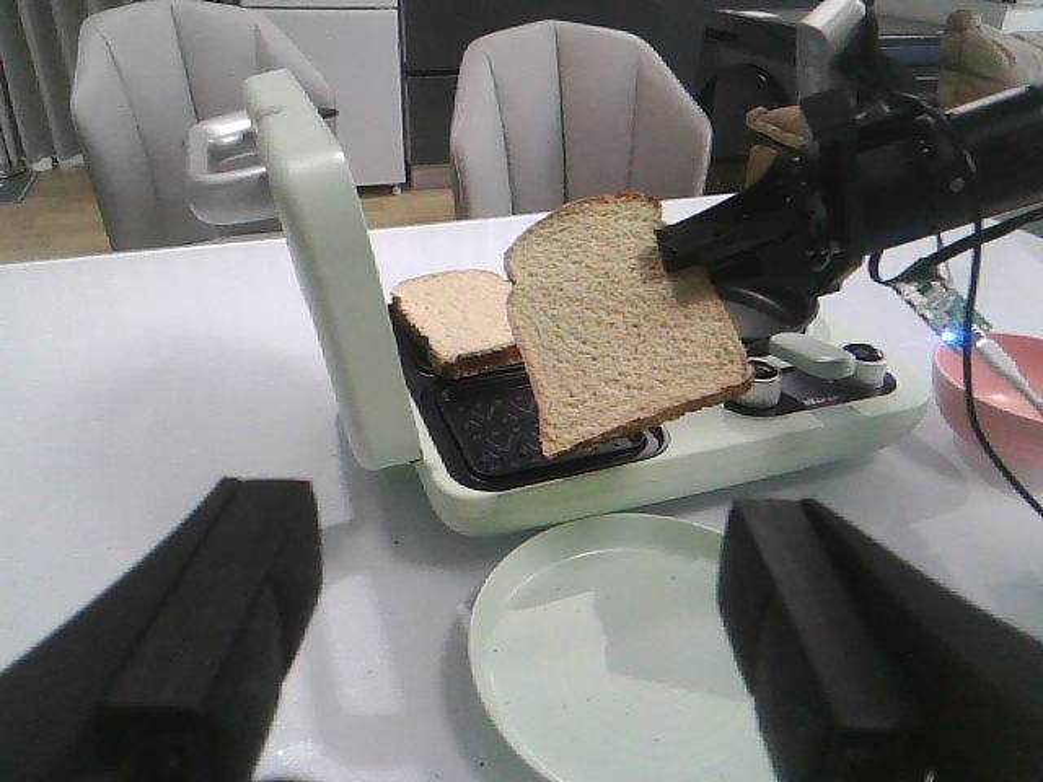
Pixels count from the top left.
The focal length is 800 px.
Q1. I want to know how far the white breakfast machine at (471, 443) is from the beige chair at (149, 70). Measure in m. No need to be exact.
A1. 1.39 m

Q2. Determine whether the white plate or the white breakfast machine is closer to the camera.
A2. the white plate

